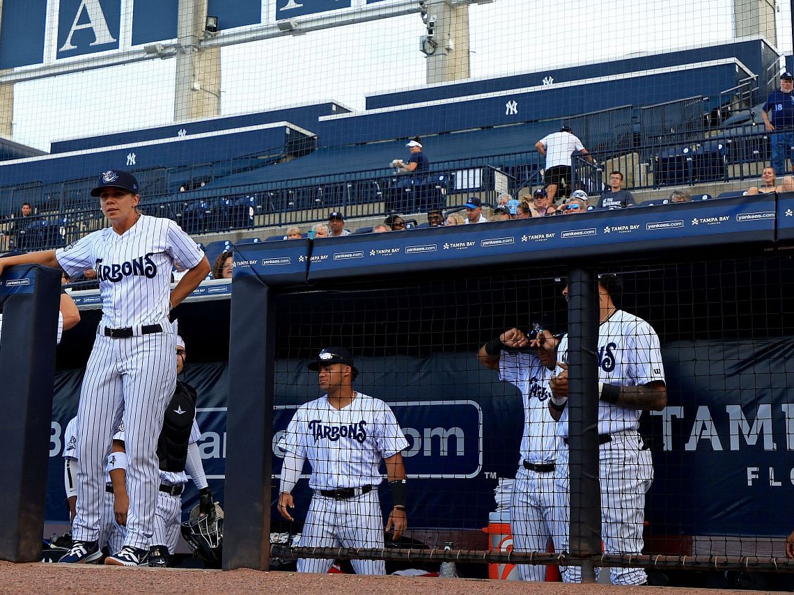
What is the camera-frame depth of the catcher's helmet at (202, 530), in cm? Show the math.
Edges: (210, 501), (207, 566)
True span parallel to the image plane ~ 32.0 cm
Span in pixels = sqrt((210 - 207)**2 + (566 - 501)**2) = 65 px
Focal length ~ 1210 px
Distance from the camera = focal length * true span / span in pixels = 1210 * 32.0 / 65 = 595.7 cm
